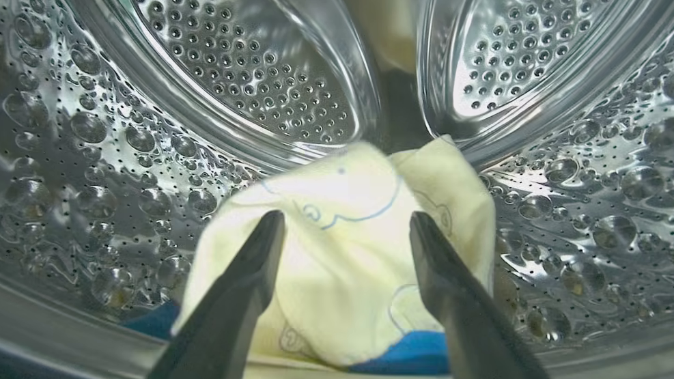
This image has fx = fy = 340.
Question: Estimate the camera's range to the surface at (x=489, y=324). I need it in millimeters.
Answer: 67 mm.

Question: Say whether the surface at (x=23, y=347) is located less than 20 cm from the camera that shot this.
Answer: Yes.

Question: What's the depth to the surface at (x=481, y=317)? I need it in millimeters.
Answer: 68 mm.

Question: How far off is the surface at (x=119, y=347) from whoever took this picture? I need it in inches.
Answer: 5.4 in.

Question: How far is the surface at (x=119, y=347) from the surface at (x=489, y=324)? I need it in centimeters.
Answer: 14.3 cm.

